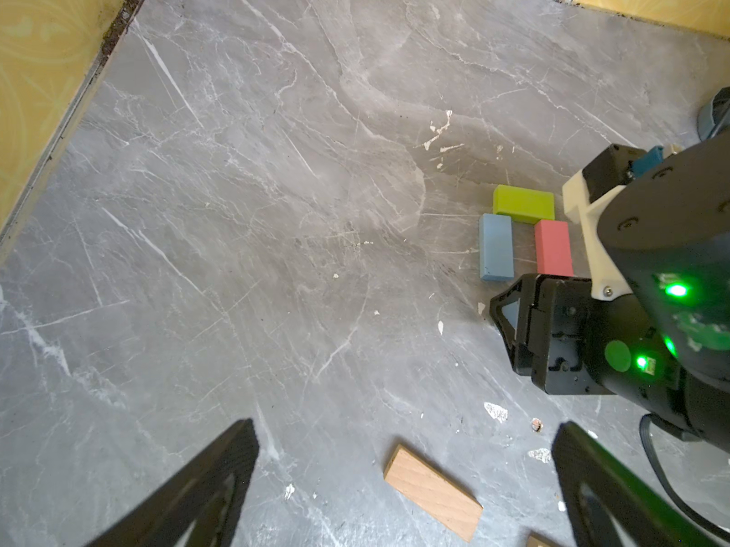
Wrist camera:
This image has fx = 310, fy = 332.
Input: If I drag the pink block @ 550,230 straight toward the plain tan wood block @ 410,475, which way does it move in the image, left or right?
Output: left
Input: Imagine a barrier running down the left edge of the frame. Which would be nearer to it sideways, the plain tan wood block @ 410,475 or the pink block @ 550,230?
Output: the plain tan wood block
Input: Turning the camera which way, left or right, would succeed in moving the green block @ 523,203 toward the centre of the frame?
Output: right
